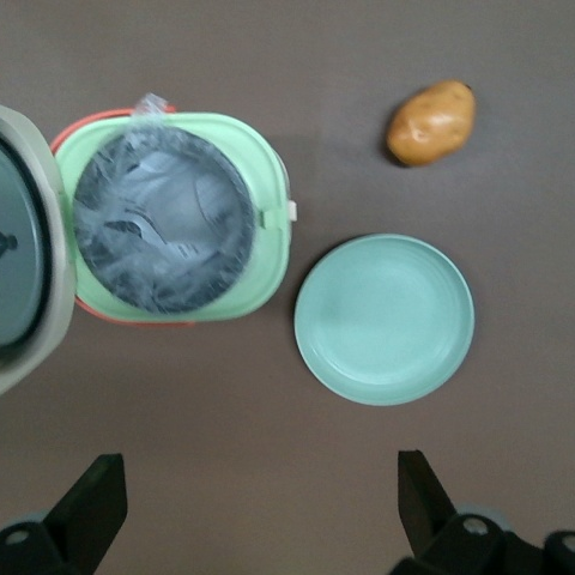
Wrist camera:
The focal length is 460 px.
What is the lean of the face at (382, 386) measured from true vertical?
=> 66 degrees
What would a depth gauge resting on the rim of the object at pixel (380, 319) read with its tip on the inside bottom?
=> 0.7 inches
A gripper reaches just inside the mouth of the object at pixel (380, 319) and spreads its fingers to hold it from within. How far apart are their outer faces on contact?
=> 7.4 inches
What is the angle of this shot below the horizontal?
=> 77 degrees
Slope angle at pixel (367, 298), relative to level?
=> 3 degrees
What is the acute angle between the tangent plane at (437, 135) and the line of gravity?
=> 77 degrees
